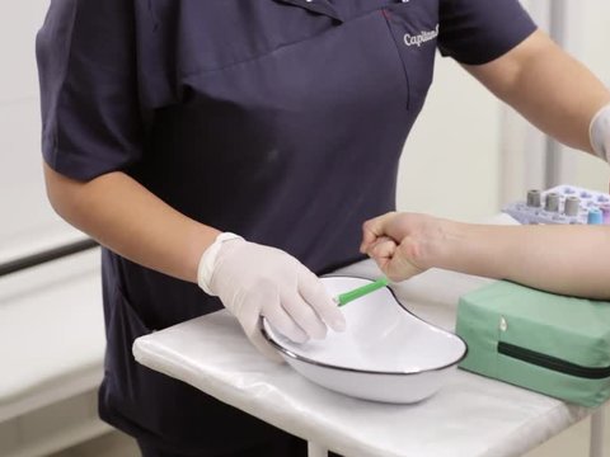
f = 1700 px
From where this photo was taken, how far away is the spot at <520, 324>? ~170 cm
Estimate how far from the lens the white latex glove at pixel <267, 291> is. ~172 cm
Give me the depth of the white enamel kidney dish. ~178 cm
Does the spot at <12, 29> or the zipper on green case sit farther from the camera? the spot at <12, 29>
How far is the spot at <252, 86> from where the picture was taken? ~186 cm
